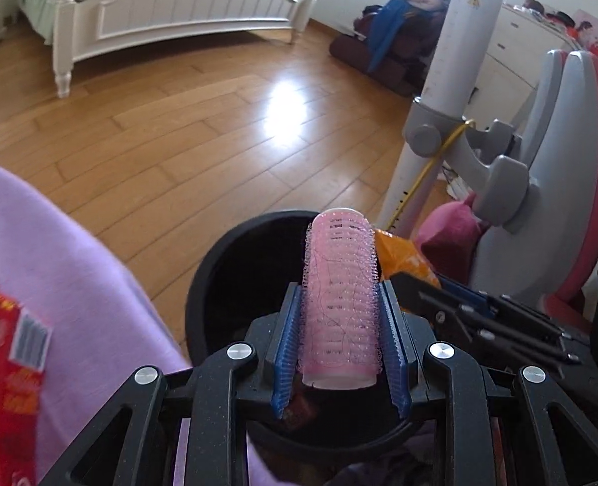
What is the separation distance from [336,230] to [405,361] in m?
0.064

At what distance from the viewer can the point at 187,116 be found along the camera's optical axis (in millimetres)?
1110

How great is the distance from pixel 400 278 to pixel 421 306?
0.066 feet

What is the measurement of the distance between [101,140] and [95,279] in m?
1.029

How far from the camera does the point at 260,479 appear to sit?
0.337 feet

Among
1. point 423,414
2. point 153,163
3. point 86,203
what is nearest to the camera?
point 423,414

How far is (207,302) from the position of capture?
0.854 ft

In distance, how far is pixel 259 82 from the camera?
4.850 ft

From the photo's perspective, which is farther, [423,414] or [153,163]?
[153,163]

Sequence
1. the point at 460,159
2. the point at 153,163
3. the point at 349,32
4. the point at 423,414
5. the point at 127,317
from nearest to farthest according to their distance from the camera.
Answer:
the point at 423,414 → the point at 127,317 → the point at 460,159 → the point at 153,163 → the point at 349,32

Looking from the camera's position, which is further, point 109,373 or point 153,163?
point 153,163

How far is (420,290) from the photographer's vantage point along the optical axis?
143 mm

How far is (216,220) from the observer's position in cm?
85.4

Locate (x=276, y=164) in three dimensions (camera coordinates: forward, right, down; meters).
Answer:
(1.101, -0.084, -0.284)

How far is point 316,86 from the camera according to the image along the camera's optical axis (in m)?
1.686

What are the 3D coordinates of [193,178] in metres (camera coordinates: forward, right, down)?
(0.920, -0.335, -0.195)

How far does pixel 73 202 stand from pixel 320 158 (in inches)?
36.41

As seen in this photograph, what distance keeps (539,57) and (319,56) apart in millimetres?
1616

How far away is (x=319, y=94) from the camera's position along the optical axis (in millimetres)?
1614

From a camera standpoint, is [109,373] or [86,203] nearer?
[109,373]

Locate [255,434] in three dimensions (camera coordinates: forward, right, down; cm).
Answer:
(19.5, -3.5, 14.0)

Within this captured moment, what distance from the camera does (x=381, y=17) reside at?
1.767 meters

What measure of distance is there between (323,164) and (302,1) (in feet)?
5.254
